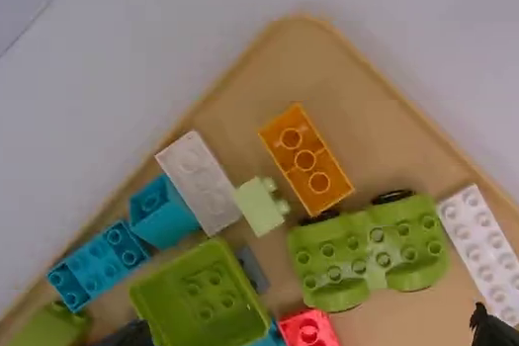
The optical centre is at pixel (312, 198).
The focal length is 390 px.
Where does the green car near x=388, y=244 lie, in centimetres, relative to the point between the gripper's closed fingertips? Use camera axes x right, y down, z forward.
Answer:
(4.7, -0.6, 14.5)
